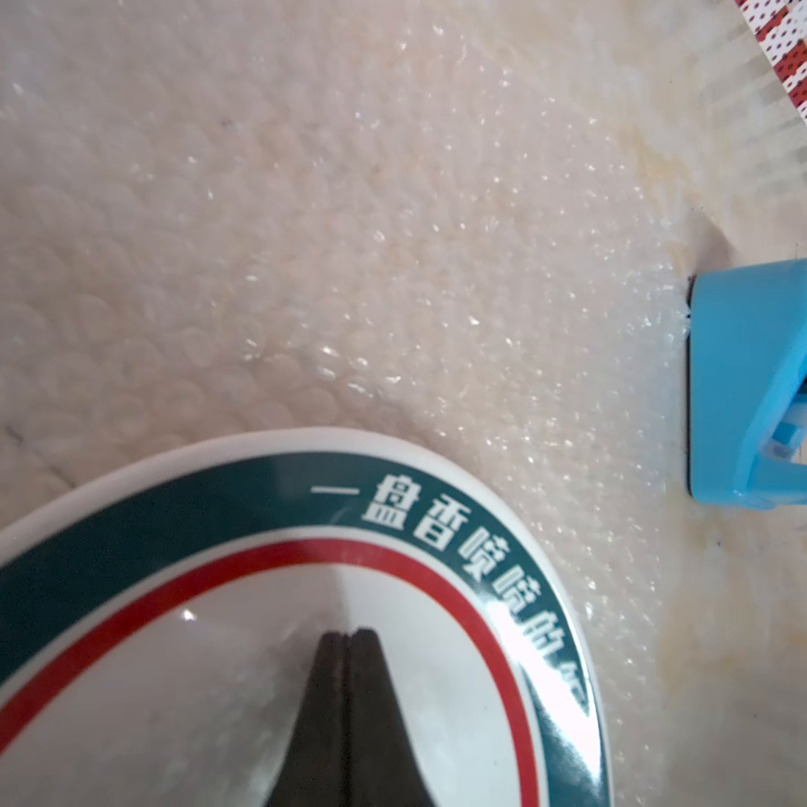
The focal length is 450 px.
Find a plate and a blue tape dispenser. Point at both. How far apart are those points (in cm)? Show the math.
Plate: pixel (111, 558), depth ~ 7.3 cm
Blue tape dispenser: pixel (739, 385), depth ~ 18.5 cm
Gap in the image plane ~ 20.3 cm
Depth gap = 18.5 - 7.3 = 11.2 cm
Straight-line distance = sqrt(gap in the image plane**2 + depth gap**2) = sqrt(20.3**2 + 11.2**2) = 23.2 cm
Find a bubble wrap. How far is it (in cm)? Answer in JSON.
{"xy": [180, 243], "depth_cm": 8.7}
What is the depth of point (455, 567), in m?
0.111
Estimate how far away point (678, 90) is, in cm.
20.4
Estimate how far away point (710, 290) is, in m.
0.199
